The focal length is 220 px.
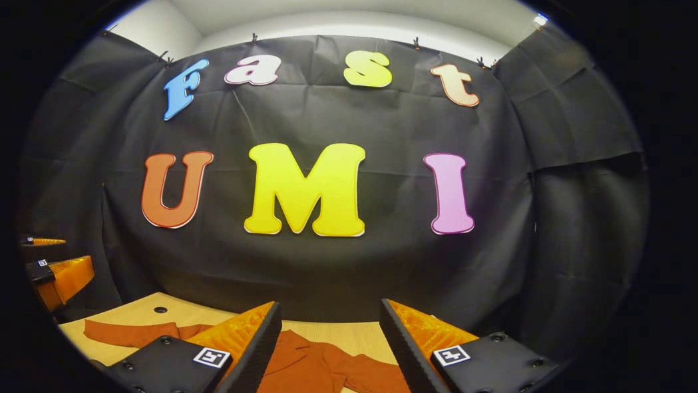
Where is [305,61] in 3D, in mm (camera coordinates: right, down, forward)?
(-171, -665, 731)

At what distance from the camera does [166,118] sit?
0.569 metres

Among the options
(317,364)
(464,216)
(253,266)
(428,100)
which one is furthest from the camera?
(428,100)

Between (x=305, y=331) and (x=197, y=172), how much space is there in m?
0.692

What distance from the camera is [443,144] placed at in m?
0.685

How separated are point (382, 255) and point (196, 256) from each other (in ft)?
1.995

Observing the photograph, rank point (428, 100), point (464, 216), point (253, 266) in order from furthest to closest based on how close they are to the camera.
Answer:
point (428, 100) > point (464, 216) > point (253, 266)

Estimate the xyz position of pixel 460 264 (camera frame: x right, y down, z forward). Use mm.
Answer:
(395, 261, 638)

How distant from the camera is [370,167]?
0.641 m

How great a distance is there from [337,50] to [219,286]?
1.184 m

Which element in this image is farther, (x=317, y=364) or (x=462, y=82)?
(x=462, y=82)

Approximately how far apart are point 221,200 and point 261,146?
234 millimetres

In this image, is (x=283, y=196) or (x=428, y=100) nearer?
(x=283, y=196)

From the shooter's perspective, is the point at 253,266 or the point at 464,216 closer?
the point at 253,266

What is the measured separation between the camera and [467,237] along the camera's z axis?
2.108 ft

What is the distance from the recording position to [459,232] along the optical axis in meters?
0.638

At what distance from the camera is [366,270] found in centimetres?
60.3

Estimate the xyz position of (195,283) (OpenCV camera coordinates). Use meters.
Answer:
(-0.540, 0.343, 0.547)

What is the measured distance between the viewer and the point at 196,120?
606 millimetres

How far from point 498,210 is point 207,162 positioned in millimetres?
1051

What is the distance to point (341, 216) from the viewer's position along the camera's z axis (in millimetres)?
609

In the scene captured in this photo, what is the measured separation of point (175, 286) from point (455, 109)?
4.467 ft

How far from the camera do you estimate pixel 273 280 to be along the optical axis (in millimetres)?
576
